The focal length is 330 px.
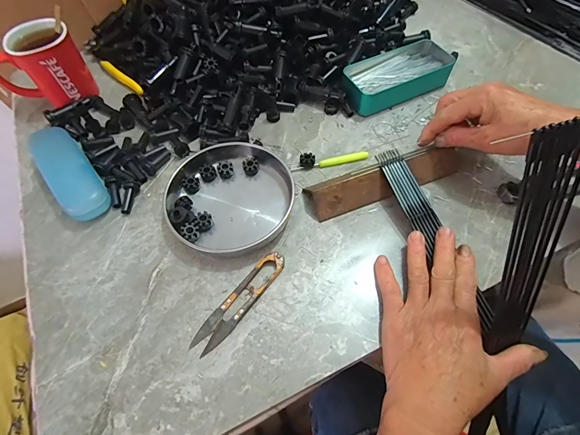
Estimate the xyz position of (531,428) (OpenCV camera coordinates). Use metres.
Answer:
(0.333, 0.290, 0.458)

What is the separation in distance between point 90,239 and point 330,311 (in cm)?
27.3

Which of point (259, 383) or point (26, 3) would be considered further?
point (26, 3)

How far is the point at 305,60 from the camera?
1.586 ft

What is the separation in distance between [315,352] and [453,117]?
0.280 m

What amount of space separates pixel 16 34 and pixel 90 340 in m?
0.402

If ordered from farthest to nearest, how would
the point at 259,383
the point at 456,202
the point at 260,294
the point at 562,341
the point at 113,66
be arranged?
the point at 562,341
the point at 113,66
the point at 456,202
the point at 260,294
the point at 259,383

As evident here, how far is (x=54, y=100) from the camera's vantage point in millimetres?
476

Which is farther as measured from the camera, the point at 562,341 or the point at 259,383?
the point at 562,341

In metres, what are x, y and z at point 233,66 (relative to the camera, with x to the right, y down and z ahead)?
(-0.079, -0.211, 0.465)

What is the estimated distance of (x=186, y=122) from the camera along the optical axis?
430 mm

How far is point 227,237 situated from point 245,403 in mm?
163

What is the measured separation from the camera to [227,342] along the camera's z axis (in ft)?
1.014

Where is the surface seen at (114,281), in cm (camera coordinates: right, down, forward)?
(-18.1, 6.6, 34.4)

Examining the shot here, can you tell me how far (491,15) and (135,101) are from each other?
0.621 metres

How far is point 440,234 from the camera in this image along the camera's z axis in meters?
0.336

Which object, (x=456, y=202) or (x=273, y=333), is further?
(x=456, y=202)

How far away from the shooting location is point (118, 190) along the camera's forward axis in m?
0.397

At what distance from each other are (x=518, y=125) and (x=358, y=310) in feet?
0.763

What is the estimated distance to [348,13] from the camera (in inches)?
20.61

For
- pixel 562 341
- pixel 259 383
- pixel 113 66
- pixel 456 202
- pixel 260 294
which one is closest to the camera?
pixel 259 383

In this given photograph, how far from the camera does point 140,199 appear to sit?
39.7cm

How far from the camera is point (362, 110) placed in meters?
0.452
